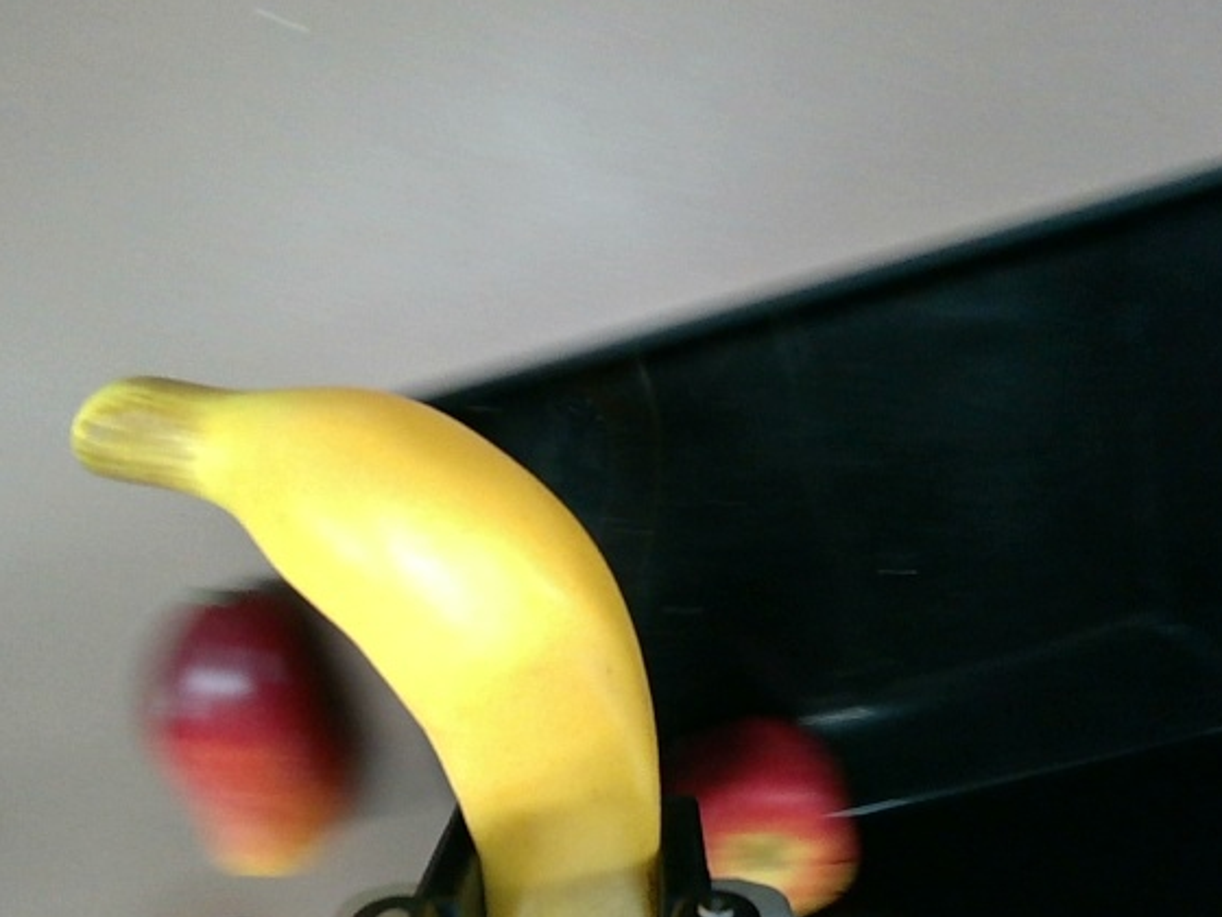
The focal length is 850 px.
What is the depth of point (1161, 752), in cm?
35.6
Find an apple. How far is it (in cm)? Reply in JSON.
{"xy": [767, 784], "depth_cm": 29.5}
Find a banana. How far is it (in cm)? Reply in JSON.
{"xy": [413, 533], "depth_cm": 12.2}
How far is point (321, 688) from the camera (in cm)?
32.8
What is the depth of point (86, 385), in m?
0.325
